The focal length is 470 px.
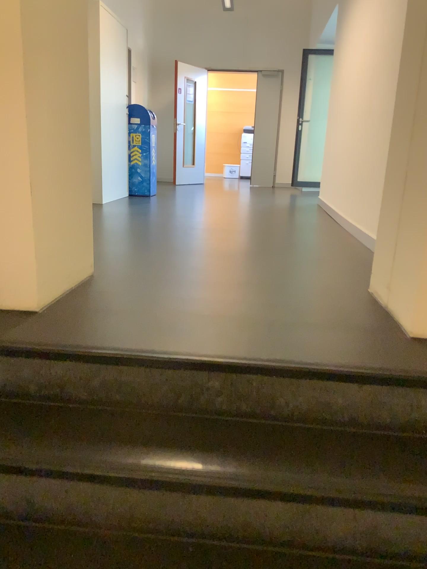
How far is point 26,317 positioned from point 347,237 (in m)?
2.45

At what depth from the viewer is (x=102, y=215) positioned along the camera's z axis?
153 inches

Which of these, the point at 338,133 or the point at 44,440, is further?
the point at 338,133

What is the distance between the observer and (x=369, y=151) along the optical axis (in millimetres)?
3420

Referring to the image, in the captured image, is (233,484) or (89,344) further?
(89,344)

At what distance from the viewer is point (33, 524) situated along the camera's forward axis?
112 centimetres

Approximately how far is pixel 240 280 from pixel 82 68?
108 centimetres

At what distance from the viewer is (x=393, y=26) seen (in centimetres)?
321

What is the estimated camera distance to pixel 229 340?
4.68ft

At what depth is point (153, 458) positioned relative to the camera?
1121mm

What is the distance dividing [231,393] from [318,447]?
10.4 inches

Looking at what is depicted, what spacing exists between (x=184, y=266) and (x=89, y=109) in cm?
83

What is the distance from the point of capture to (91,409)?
1.32 metres

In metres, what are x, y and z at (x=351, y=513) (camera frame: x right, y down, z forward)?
(0.31, 0.52, 1.04)

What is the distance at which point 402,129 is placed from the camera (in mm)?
1746

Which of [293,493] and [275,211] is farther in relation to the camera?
[275,211]

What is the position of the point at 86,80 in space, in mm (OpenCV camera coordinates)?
(-516, -813, 1940)

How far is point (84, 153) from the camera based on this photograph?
1.98m

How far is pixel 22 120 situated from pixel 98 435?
38.5 inches

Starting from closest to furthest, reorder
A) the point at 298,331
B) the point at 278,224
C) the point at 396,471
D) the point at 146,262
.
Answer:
the point at 396,471
the point at 298,331
the point at 146,262
the point at 278,224

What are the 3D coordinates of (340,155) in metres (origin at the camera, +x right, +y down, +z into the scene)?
(1.04, -1.00, 3.85)

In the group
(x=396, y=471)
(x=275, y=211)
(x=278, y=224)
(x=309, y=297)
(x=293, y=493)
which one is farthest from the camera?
(x=275, y=211)

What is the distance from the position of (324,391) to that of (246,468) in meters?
0.32
